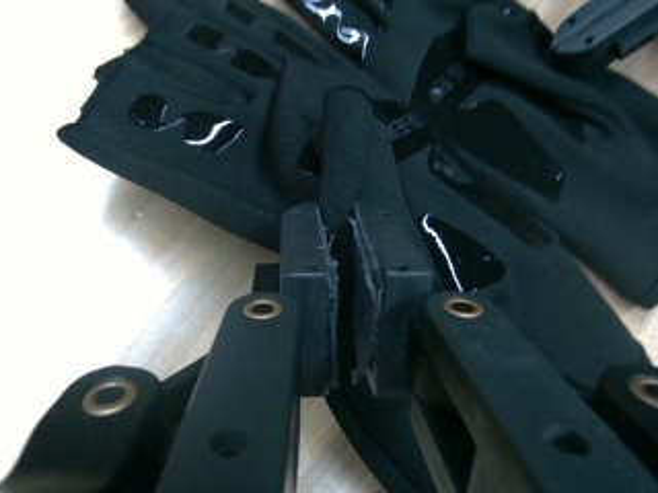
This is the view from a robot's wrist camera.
Depth reading at the point at x=377, y=261?

0.087m.

Tell me the distance from the viewpoint to the point at x=439, y=33.

0.196m.

Looking at this photo, what's the depth of the point at x=85, y=348?

0.127m.

Tell me if the point at x=496, y=148 is farther away than the point at x=570, y=342. Yes or no?

Yes.

The point at x=99, y=247 is how far from the camera?

0.142m.

distance the point at x=439, y=33 and the point at x=570, y=342

0.137m.

